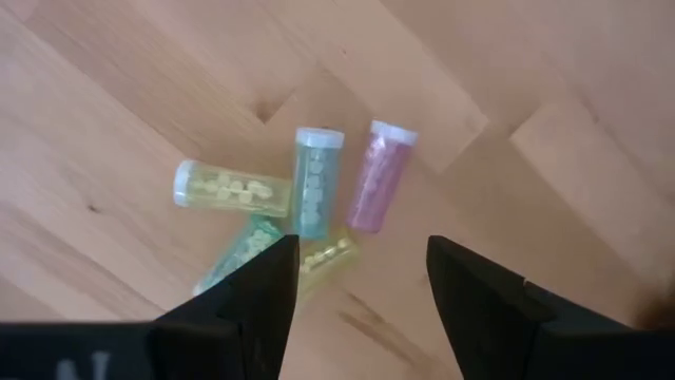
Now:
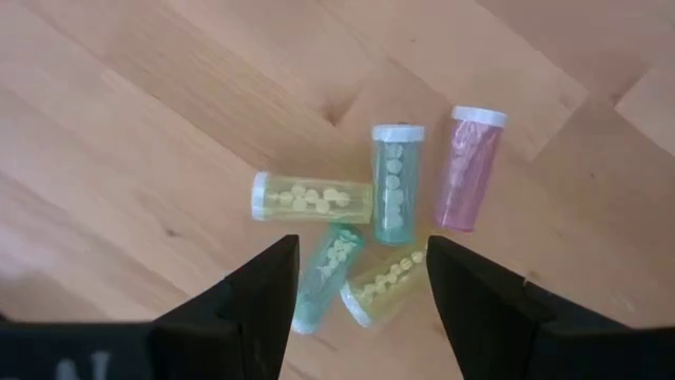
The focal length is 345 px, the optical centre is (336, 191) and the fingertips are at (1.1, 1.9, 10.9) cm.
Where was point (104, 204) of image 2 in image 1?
[22, 173]
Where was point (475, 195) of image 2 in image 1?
[383, 202]
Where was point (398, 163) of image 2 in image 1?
[318, 165]
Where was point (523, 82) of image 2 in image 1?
[436, 104]
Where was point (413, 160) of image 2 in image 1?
[332, 165]
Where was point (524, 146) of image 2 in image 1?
[433, 160]
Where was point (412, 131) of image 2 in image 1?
[332, 138]
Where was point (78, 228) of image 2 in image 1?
out of view
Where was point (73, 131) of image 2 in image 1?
out of view
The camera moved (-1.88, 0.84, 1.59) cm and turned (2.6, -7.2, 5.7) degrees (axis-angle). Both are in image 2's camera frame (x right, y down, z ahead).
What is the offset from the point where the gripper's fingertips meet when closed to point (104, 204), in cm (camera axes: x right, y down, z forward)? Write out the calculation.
In image 1: (22, 173)
Lens distortion: small
Without the rotation = (22, 173) rotated by (-2.6, 7.2, -5.7) degrees = (94, 216)
Shift in y = 216 − 204 = 12 px
Pixels from centre = 216 − 191 = 25 px
Depth = (focal length × move down − pixels from centre × move ahead) / shift = (345 × 0.84 − 25 × 1.59) / 12 = (289.8 − 39.75) / 12 = 250.05 / 12 = 20.8 cm
Right of the camera = (x − centre x) × depth / focal length = (104 − 336) × 20.8 / 345 = -14.0 cm
Down from the camera = (y − centre y) × depth / focal length = (204 − 191) × 20.8 / 345 = 0.8 cm
Offset = (right, down, depth) − fingertips = (-14.0, 0.8, 20.8) − (1.1, 1.9, 10.9) = (-15.1, -1.1, 9.9) cm
Between the fingers? no
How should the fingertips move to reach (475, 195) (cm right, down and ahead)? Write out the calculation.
In image 1: (383, 202)
Lens distortion: small
Without the rotation = (383, 202) rotated by (-2.6, 7.2, -5.7) degrees = (430, 211)
Shift in x = 430 − 475 = -45 px
Pixels from centre = 430 − 336 = 94 px
Depth = (focal length × move right − pixels from centre × move ahead) / shift = (345 × (-1.88) − 94 × 1.59) / (-45) = (-648.6 − 149.46) / (-45) = -798.06 / (-45) = 17.7 cm
Right of the camera = (x − centre x) × depth / focal length = (475 − 336) × 17.7 / 345 = 7.1 cm
Down from the camera = (y − centre y) × depth / focal length = (195 − 191) × 17.7 / 345 = 0.2 cm
Offset = (right, down, depth) − fingertips = (7.1, 0.2, 17.7) − (1.1, 1.9, 10.9) = (6.0, -1.7, 6.8) cm
Between the fingers? no
